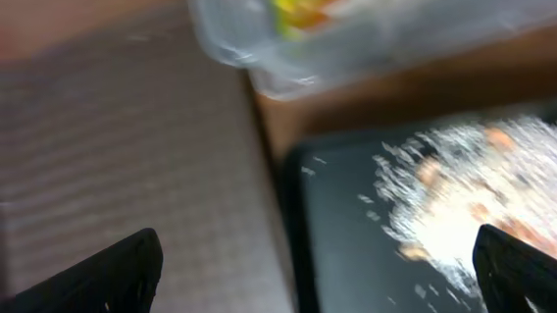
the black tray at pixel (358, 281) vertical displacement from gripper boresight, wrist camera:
down 138 millimetres
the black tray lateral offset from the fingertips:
right 37 millimetres
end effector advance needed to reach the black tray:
113 millimetres
